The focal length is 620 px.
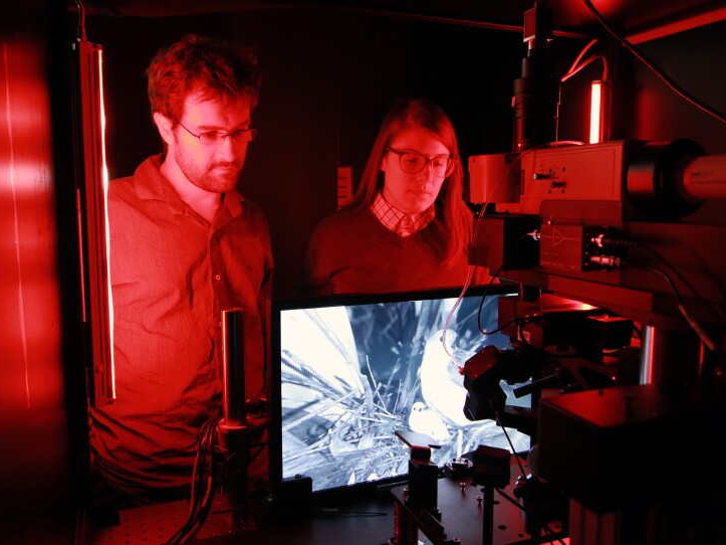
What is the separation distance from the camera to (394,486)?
1.26 m

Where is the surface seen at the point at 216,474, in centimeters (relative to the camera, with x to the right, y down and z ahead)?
(-29, 40, 124)

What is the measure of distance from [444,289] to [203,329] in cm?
60

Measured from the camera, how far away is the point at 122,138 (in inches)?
55.0

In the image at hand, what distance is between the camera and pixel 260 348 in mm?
1540

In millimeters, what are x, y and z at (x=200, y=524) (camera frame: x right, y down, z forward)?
(-312, 482, 1185)

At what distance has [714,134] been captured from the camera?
4.57 ft

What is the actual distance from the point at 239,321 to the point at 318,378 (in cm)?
19

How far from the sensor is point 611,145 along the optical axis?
0.66 metres

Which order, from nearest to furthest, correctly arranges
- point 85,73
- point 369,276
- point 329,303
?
point 85,73, point 329,303, point 369,276

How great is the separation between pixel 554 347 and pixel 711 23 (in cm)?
100

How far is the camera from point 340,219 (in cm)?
164

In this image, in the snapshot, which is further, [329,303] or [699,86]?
[699,86]

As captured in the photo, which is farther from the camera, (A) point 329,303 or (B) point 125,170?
(B) point 125,170

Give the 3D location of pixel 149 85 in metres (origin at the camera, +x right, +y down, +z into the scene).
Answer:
(-0.48, -0.42, 1.40)

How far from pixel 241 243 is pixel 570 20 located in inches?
36.7

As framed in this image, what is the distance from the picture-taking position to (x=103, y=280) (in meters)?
0.98

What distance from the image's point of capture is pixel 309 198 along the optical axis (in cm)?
159

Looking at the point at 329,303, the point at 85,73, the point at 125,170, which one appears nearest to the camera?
the point at 85,73

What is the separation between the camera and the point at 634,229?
2.11ft

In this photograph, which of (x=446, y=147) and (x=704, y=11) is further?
(x=446, y=147)

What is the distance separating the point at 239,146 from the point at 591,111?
0.94m

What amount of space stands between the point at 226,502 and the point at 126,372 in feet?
1.37
